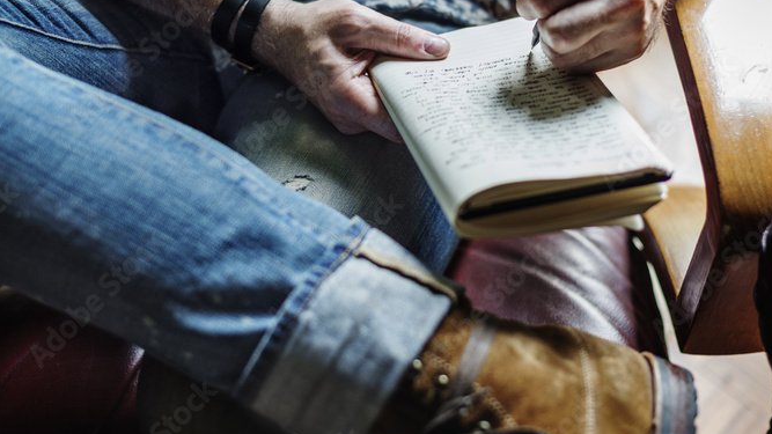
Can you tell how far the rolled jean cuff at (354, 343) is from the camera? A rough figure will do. 24in
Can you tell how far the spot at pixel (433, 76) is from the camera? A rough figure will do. 29in
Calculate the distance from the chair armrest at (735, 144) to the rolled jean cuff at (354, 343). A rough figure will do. 12in
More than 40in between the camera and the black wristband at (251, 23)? no
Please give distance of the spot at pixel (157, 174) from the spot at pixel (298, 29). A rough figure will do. 8in
